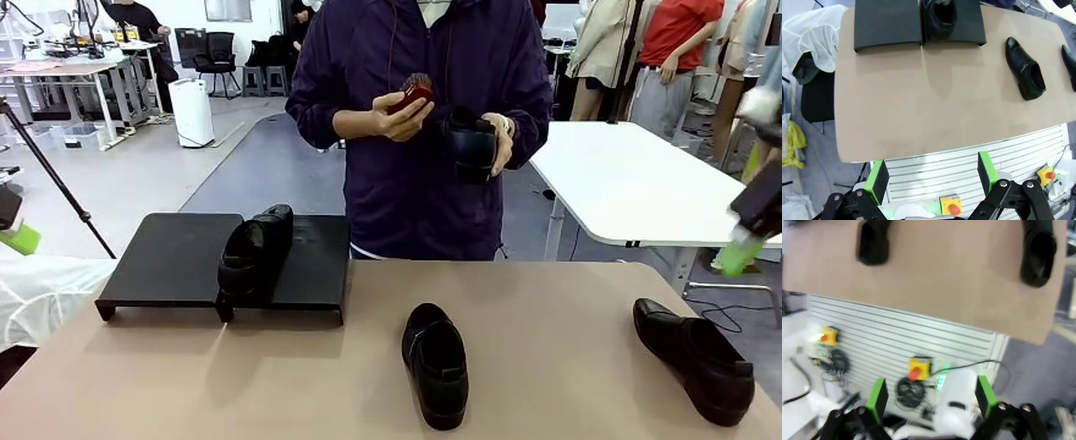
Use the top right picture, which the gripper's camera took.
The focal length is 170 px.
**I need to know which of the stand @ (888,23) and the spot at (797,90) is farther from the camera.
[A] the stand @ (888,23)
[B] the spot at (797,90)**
B

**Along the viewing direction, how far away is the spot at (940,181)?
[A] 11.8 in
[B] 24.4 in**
B

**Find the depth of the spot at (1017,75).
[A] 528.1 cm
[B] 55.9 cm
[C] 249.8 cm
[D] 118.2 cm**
B

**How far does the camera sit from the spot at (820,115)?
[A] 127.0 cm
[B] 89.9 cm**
B

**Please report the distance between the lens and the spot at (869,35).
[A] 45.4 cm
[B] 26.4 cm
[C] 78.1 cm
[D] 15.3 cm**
A

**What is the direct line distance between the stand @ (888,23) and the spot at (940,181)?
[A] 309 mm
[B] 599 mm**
B

